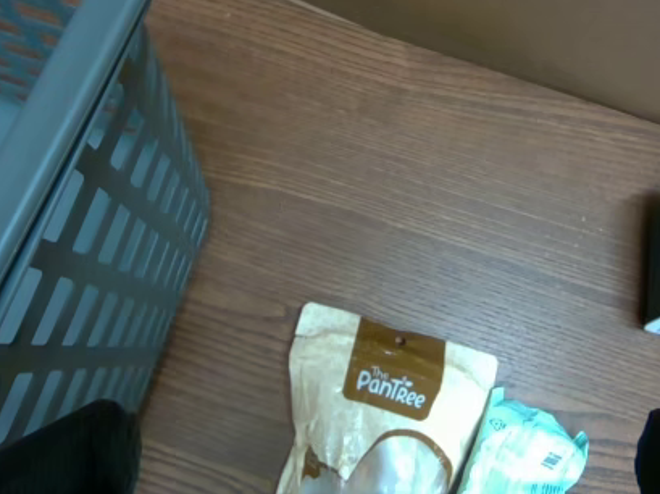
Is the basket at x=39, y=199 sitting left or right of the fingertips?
For the basket at x=39, y=199, it's left.
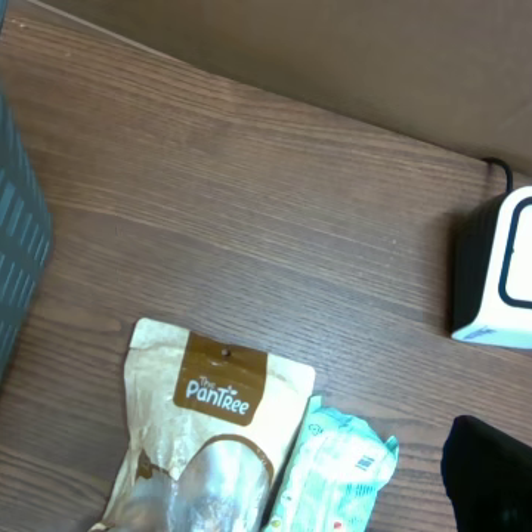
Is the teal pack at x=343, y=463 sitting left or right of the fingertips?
For the teal pack at x=343, y=463, it's right.
